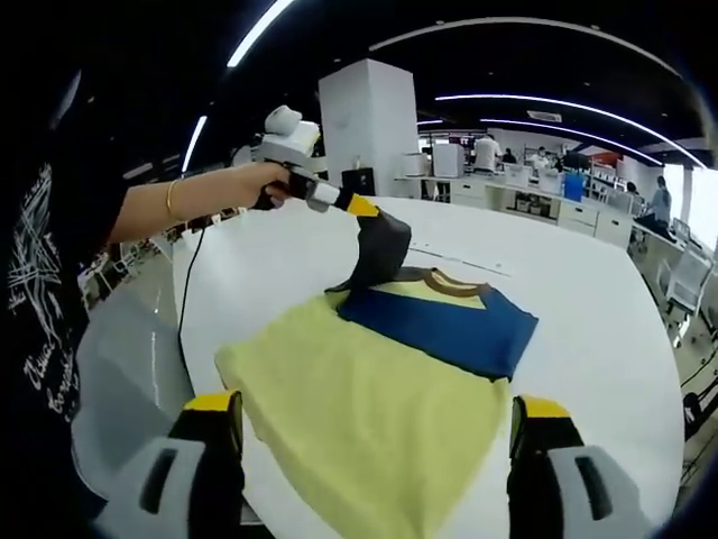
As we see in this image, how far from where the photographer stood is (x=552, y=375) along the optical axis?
222 mm

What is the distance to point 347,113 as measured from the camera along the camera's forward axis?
2.492m

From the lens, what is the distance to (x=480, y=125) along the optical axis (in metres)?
4.893

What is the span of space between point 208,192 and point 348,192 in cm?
18.0

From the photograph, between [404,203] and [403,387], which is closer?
[403,387]

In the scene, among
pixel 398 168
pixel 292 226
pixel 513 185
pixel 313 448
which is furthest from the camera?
pixel 398 168

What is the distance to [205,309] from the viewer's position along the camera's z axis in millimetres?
432

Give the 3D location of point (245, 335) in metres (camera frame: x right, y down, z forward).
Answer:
(-0.214, 0.081, 0.353)

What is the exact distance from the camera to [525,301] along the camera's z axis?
365 mm

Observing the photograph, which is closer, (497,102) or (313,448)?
(313,448)

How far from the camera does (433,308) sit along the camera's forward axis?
1.225ft

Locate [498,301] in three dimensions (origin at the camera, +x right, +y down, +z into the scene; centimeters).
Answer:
(21.9, 2.5, 36.6)

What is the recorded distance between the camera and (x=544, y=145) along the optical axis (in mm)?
4102

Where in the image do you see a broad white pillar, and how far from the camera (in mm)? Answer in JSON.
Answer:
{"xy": [368, 124], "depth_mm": 2407}

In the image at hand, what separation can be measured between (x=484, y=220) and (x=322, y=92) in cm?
331.4

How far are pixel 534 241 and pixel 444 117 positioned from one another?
6.517 m

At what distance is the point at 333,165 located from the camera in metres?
3.021

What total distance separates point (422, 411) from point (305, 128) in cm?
35.8
